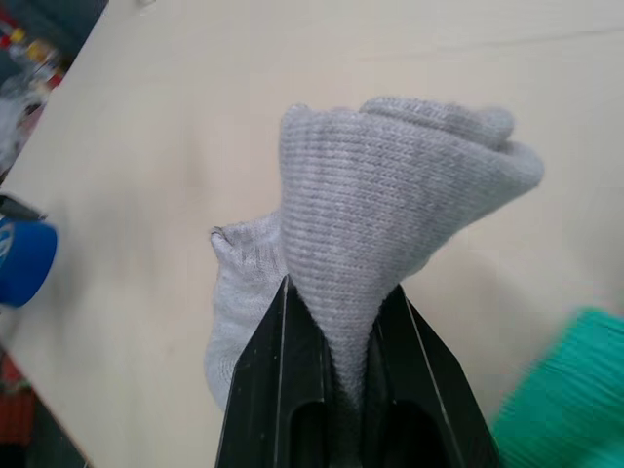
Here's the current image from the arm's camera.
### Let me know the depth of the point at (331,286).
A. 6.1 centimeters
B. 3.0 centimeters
A

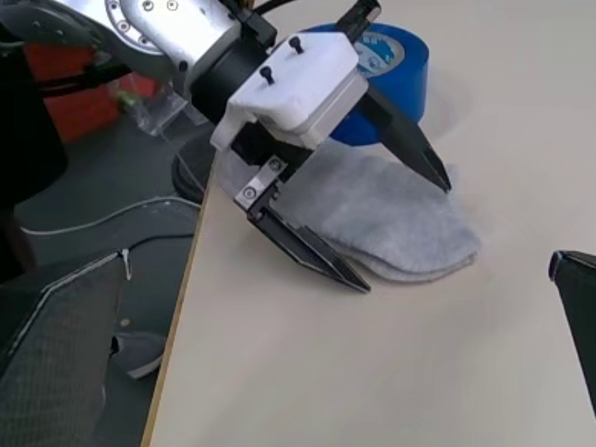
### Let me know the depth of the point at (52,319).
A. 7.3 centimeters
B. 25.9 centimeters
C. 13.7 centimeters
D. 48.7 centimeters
A

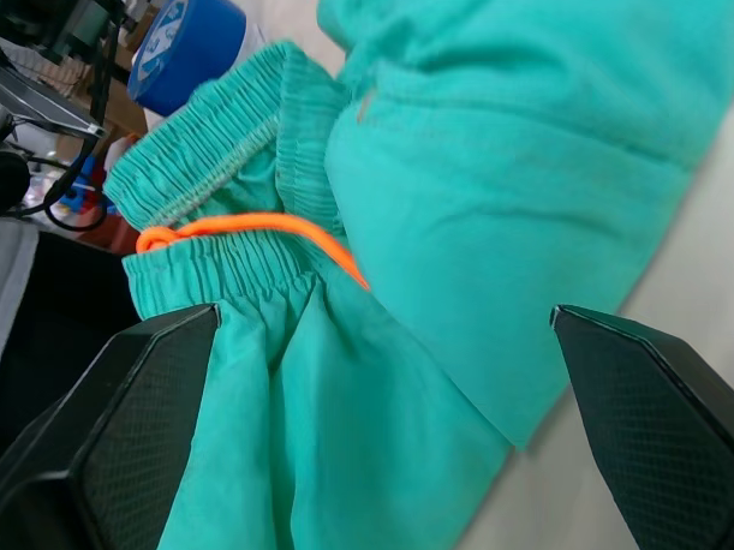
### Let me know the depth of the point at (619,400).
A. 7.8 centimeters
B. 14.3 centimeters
A

